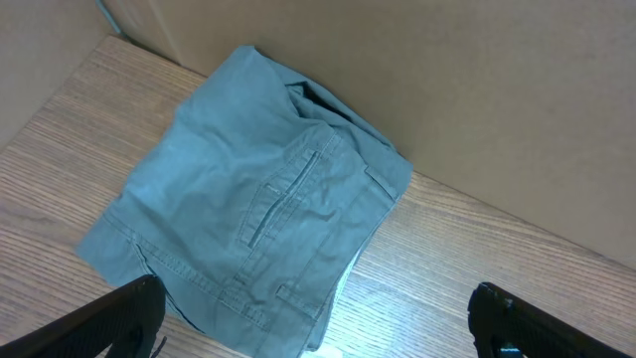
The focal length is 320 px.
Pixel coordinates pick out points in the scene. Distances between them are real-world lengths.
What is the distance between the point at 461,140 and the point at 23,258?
1.641 ft

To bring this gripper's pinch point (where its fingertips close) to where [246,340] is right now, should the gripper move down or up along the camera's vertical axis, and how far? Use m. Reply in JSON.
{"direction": "down", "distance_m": 0.112}

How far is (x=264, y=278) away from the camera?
0.312m

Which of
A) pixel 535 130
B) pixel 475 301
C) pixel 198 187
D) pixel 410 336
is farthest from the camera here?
pixel 410 336

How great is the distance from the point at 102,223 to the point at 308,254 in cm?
20.2

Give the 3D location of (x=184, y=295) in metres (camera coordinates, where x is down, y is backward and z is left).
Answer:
(0.106, -0.294, 0.124)

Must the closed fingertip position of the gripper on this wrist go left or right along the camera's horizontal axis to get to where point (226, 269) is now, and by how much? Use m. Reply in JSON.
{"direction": "left", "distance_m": 0.088}

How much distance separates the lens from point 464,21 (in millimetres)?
227

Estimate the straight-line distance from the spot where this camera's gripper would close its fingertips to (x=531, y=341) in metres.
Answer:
0.054

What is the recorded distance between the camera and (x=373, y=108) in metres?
0.363

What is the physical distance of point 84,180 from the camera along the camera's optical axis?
39.3 cm

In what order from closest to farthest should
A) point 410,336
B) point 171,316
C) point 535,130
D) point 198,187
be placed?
point 535,130
point 198,187
point 171,316
point 410,336

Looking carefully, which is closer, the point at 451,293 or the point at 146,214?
the point at 146,214

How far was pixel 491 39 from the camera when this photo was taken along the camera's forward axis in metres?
0.230

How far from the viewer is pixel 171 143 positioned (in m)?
0.329

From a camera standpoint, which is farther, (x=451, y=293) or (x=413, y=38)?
(x=451, y=293)

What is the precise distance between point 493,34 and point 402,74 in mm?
84

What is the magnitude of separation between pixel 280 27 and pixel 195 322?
0.287 m

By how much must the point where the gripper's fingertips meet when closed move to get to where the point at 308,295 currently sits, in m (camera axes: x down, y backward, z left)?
(0.081, -0.224, 0.010)

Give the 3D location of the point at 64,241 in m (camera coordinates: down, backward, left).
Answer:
(0.070, -0.367, 0.293)

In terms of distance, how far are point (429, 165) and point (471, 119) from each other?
11.7cm

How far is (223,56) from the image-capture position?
1.286ft

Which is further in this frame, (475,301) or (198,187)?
(198,187)

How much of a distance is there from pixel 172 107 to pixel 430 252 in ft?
1.318

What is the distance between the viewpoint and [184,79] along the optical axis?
0.458m

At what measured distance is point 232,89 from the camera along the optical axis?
1.091 ft

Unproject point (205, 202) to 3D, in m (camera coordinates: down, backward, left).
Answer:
(0.023, -0.332, 0.118)
